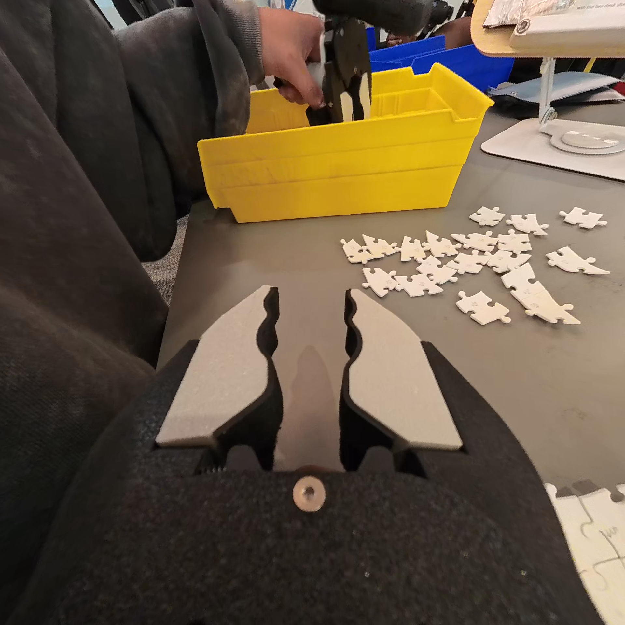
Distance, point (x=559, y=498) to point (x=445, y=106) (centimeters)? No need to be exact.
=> 39 centimeters
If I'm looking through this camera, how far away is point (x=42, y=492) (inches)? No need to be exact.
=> 5 inches
